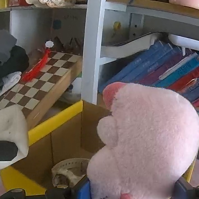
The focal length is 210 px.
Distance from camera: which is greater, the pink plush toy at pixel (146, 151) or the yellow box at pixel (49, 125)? The yellow box, by depth.
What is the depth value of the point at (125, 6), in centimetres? It's roughly 54.7 centimetres from the lens.
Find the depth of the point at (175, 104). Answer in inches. 4.8 inches or so.
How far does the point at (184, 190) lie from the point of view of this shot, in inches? Approximately 3.6 inches.
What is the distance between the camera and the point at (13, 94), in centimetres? Maybe 53.8 centimetres.
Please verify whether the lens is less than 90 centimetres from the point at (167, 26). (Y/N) Y.
